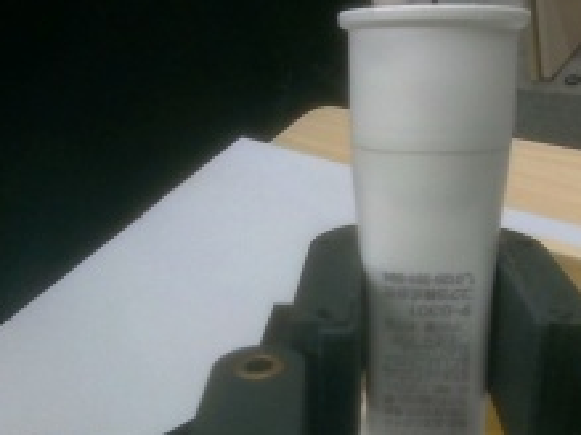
Tell me: pixel column 126, row 6 or the white tube near column 428, row 261, which is nearer the camera? Use a full sentence.

In the comparison between pixel column 126, row 6 and the white tube near column 428, row 261, the closer to the camera is the white tube near column 428, row 261.

Range to pixel column 513, row 157? In metres, please. Tell me briefly.

Pixel column 513, row 157 is at a depth of 0.433 meters.

Quick sanity check: pixel column 67, row 208 more than 0.7 meters out from the camera? Yes or no?

Yes

Find the distance between pixel column 181, row 404 and the camera. In metres, please. Use a full sentence.

The camera is separated from pixel column 181, row 404 by 0.337 meters.

